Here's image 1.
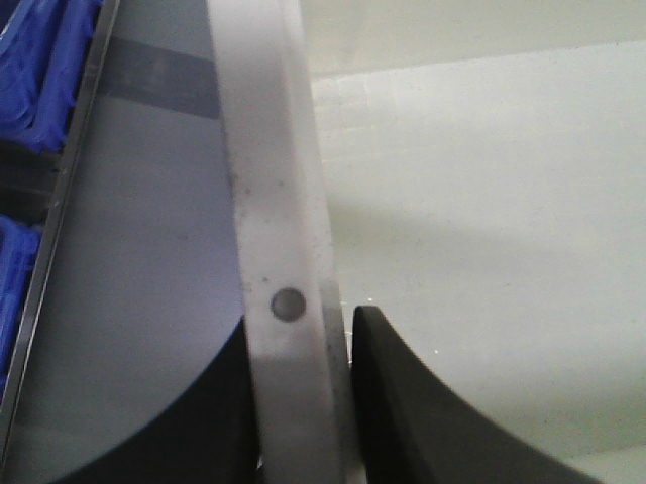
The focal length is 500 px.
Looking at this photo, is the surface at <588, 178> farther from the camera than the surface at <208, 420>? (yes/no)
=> Yes.
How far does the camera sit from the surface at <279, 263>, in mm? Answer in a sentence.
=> The depth of the surface at <279, 263> is 83 millimeters.
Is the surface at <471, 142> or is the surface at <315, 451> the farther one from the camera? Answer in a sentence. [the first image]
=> Given the surface at <471, 142> and the surface at <315, 451>, the farther one from the lens is the surface at <471, 142>.
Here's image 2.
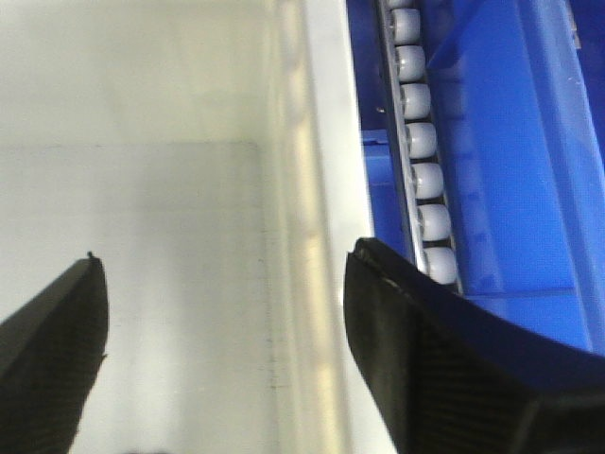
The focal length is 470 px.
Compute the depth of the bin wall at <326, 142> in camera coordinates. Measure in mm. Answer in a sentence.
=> Measured from the camera, the bin wall at <326, 142> is 184 millimeters away.
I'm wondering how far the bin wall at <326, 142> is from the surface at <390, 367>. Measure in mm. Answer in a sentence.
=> From the surface at <390, 367> to the bin wall at <326, 142> it is 105 millimeters.
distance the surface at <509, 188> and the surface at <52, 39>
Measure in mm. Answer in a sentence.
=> distance from the surface at <509, 188> to the surface at <52, 39> is roughly 290 millimeters
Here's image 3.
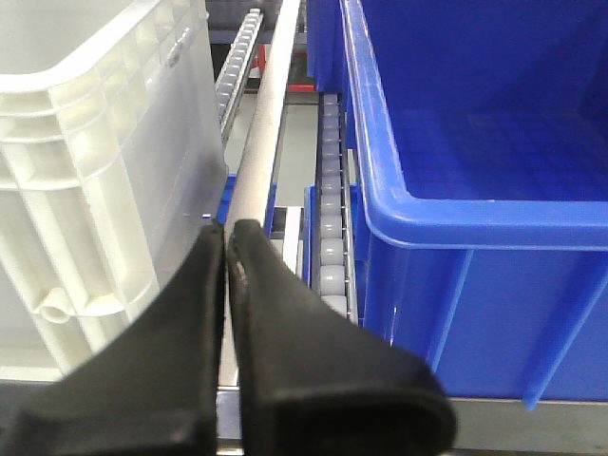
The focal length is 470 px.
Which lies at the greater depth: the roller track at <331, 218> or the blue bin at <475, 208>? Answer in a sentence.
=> Between the roller track at <331, 218> and the blue bin at <475, 208>, the greater distance from the camera belongs to the roller track.
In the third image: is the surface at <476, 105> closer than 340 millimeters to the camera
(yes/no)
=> No.
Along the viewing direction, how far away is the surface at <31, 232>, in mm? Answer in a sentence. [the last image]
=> The range from the camera to the surface at <31, 232> is 223 millimeters.
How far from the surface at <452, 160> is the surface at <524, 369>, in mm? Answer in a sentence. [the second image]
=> The Euclidean distance from the surface at <524, 369> to the surface at <452, 160> measures 305 millimeters.
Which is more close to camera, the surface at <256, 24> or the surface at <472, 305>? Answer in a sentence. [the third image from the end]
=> Between the surface at <256, 24> and the surface at <472, 305>, the lens is nearest to the surface at <256, 24>.
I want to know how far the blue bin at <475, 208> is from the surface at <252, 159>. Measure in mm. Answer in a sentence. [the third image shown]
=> Taking depth into account, the blue bin at <475, 208> and the surface at <252, 159> are 369 millimeters apart.
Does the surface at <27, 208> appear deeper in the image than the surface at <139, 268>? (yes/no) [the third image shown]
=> No.
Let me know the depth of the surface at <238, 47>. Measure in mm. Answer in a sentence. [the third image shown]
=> The image puts the surface at <238, 47> at a depth of 760 millimeters.
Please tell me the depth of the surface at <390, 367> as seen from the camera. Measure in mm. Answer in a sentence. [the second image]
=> The surface at <390, 367> has a depth from the camera of 98 millimeters.
